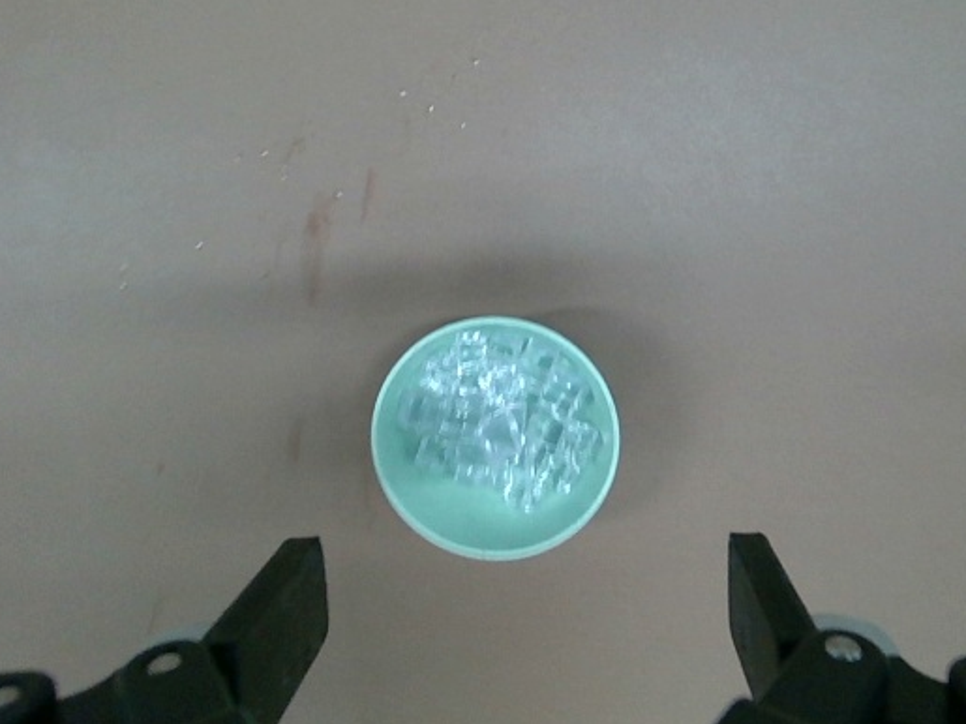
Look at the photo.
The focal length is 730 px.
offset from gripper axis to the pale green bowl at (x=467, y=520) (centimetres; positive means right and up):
(-4.9, -10.6)
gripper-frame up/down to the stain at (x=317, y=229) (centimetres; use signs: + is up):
6.3
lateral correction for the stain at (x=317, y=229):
left
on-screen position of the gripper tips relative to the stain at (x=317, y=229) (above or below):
below
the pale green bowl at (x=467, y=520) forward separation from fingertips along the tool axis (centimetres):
25.0
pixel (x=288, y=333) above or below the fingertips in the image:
above
